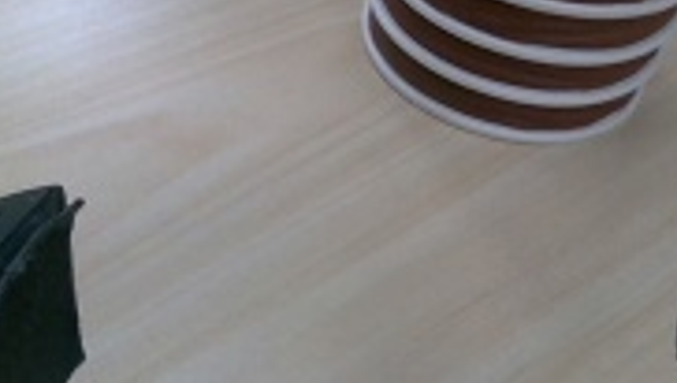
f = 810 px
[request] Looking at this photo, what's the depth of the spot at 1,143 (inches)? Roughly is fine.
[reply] 8 inches.
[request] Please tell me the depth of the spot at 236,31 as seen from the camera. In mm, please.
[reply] 245 millimeters.
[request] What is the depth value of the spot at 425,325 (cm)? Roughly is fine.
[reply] 18 centimeters.
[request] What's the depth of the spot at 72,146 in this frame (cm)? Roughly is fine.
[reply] 20 centimeters.
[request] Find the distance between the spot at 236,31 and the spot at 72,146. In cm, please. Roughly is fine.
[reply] 7 centimeters.
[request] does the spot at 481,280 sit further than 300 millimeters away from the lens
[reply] No.
